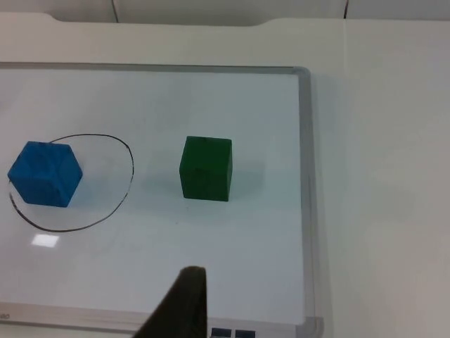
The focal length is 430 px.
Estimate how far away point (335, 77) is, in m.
0.605
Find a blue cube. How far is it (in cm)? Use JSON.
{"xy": [46, 174], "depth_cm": 43.9}
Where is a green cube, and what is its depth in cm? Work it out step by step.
Pixel: (205, 168)
Edges: (203, 199), (208, 137)
Span in pixels = sqrt((208 - 203)**2 + (199 - 137)**2) = 62 px
Physical span ~ 6.8 cm
Distance = focal length * physical span / span in pixels = 430 * 6.8 / 62 = 47.2 cm
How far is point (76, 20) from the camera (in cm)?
78.4
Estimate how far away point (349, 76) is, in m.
0.605
